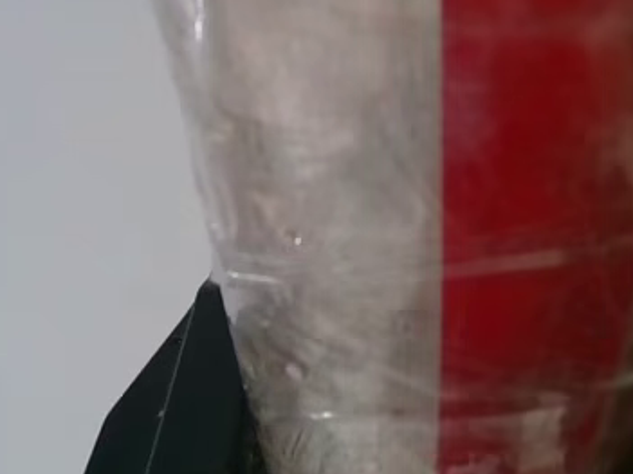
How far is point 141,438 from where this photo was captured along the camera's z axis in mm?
66

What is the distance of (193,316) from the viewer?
78mm

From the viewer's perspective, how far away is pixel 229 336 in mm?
71

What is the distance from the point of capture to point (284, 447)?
0.230ft

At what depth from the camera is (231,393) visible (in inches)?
2.71

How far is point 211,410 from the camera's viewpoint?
0.221 ft

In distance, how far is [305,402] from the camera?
0.066 metres

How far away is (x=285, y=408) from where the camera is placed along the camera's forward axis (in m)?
0.068

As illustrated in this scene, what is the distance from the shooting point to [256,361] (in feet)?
0.222
